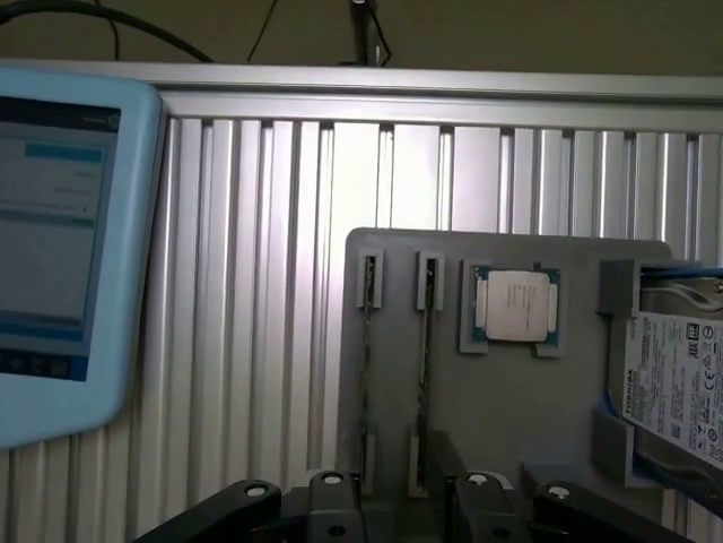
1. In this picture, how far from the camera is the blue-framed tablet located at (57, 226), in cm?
about 26.5 centimetres
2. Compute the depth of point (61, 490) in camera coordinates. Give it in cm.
about 29.3 centimetres
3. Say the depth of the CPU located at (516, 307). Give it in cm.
about 26.8 centimetres
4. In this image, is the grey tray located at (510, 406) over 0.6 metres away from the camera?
no
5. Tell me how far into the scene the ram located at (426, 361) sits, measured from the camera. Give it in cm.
about 27.7 centimetres
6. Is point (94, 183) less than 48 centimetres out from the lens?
yes
